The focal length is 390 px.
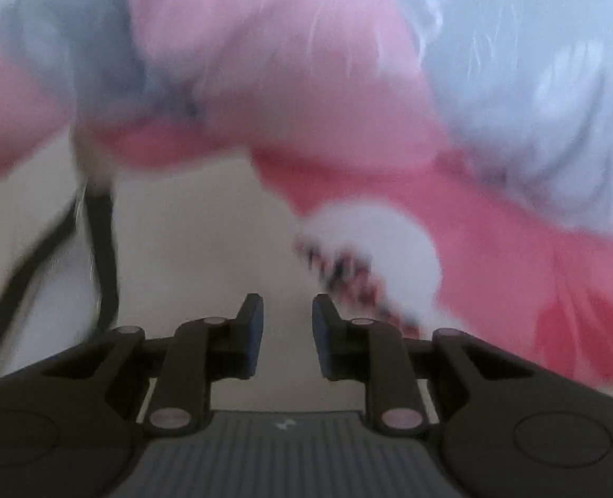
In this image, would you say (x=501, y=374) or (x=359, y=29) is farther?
(x=359, y=29)

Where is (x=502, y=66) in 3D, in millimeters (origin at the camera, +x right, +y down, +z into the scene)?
(92, -82, 151)

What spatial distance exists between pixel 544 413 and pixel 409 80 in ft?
0.512

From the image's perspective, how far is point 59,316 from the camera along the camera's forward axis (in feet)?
0.539

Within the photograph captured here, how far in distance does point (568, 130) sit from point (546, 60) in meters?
0.045

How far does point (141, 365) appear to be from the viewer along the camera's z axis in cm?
8.3

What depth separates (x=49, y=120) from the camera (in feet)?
0.758

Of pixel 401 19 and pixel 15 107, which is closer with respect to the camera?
pixel 401 19

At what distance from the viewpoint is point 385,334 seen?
0.318ft

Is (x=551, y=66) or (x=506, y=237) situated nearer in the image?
(x=551, y=66)

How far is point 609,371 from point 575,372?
2.7cm

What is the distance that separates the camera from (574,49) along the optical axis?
13.8 cm

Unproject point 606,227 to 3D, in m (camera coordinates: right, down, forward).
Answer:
(0.221, -0.011, 0.228)

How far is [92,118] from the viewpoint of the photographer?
0.255 m

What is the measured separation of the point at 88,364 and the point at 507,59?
0.637 feet

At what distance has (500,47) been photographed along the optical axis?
0.478ft

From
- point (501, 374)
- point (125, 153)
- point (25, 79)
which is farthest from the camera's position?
point (125, 153)

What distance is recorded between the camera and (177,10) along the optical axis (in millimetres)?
168

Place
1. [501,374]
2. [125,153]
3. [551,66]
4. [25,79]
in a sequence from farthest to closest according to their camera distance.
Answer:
1. [125,153]
2. [25,79]
3. [551,66]
4. [501,374]

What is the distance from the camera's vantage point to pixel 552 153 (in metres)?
0.188

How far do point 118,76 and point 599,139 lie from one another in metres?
0.324

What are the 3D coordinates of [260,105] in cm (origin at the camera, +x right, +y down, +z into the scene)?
(-2.5, -8.1, 21.0)

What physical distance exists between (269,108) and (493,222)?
169mm
